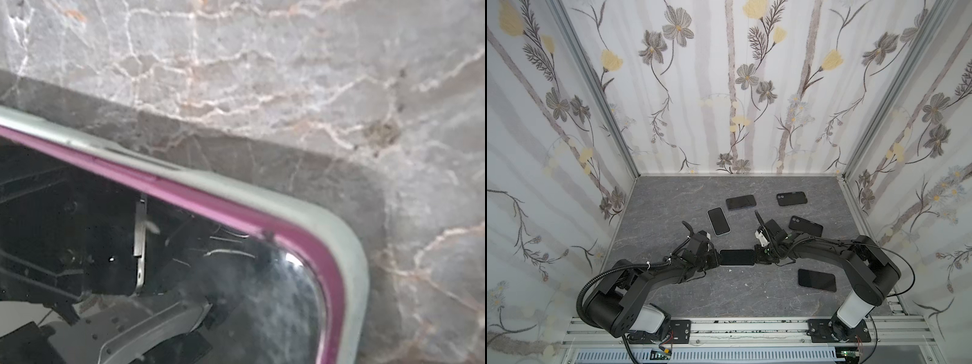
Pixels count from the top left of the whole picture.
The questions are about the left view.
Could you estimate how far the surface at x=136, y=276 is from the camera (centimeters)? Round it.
roughly 10 cm
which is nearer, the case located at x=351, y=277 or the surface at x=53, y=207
the case located at x=351, y=277
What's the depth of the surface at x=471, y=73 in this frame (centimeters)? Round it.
roughly 7 cm
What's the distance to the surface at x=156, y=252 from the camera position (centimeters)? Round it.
roughly 10 cm
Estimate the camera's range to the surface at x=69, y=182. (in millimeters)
roughly 107 mm
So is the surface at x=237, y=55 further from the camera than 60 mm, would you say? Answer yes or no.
yes
